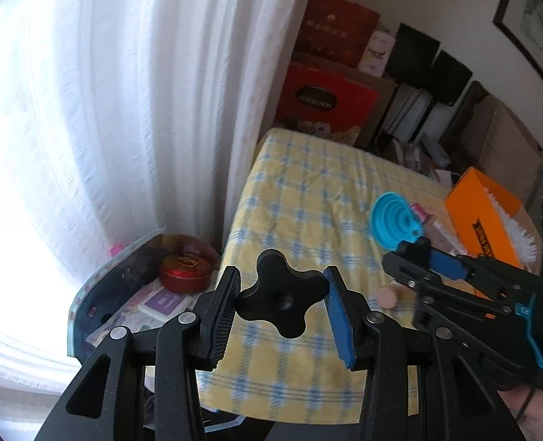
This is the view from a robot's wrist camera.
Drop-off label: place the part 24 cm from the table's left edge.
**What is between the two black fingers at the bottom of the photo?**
A black four-lobed knob

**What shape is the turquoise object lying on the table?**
Round, like a ring or coil

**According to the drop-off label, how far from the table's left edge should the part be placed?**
The label says to place it 24 cm from the left edge.

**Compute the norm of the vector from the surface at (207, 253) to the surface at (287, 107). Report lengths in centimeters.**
About 44.2 cm

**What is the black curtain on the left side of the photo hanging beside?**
The curtain is white, not black, and it hangs beside the table.

